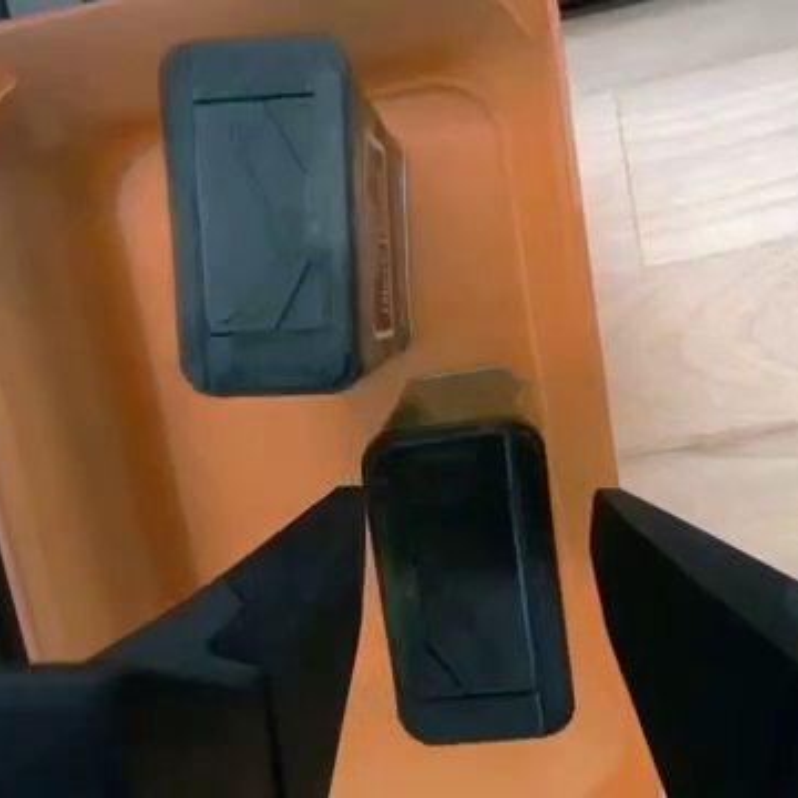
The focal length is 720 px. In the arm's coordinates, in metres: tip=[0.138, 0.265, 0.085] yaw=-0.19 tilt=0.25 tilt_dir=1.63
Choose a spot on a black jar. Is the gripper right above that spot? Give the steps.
Black jar: pixel (459, 581)
Spot straight below the gripper: (477, 523)
Gap right in the image ~ -0.002 m
Gap up in the image ~ -0.010 m
Image right, in the arm's axes = (cos(yaw), sin(yaw)) = (cos(-0.19), sin(-0.19)) = (0.982, -0.189)
Image up, in the arm's axes = (-sin(yaw), cos(yaw)) = (0.189, 0.982)
Move = gap right * image right + gap up * image up = -0.002 * (0.982, -0.189) + (-0.010) * (0.189, 0.982) = (-0.004, -0.009) m
New position = tip + move = (0.138, 0.265) + (-0.004, -0.009) = (0.134, 0.256) m
Length of the move = sqrt((-0.004)**2 + (-0.009)**2) = 0.010 m
Lined up (within 0.02 m)? 0.010 < 0.02, so yes
